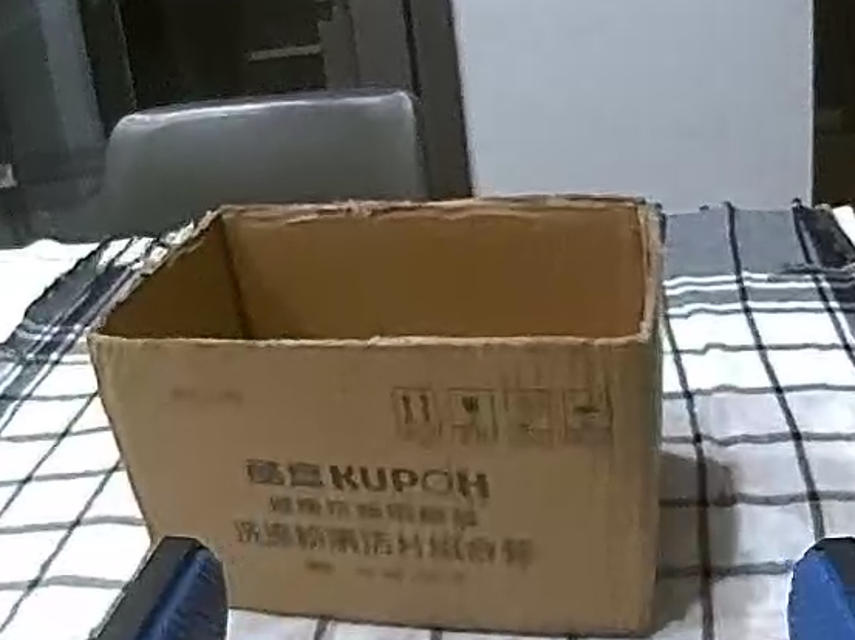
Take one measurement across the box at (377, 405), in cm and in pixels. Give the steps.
Actual span ≈ 20.9 cm
Edge pixels: (375, 201), (380, 625)
Span in pixels = √((380 - 375)² + (625 - 201)²) = 424 px
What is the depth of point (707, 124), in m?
1.573
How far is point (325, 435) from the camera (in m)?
0.368
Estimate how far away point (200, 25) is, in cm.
355.6
